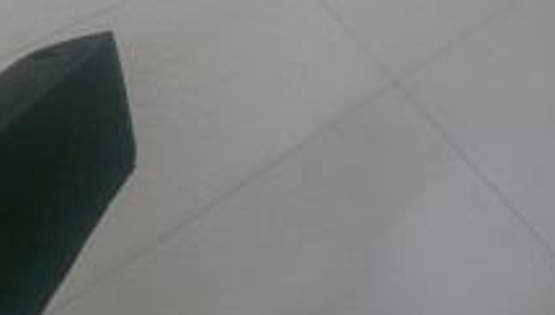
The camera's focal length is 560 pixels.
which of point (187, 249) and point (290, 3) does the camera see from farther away point (290, 3)
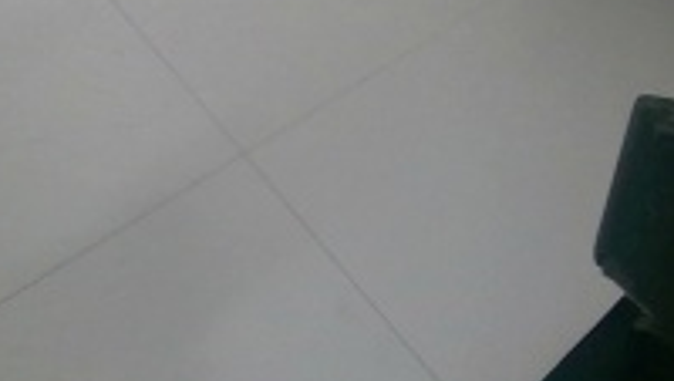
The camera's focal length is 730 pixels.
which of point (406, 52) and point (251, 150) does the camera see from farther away point (406, 52)
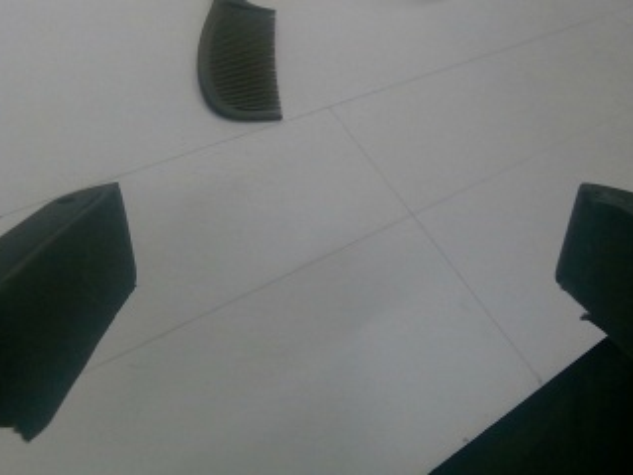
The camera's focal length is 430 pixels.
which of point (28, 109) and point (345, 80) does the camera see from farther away point (345, 80)
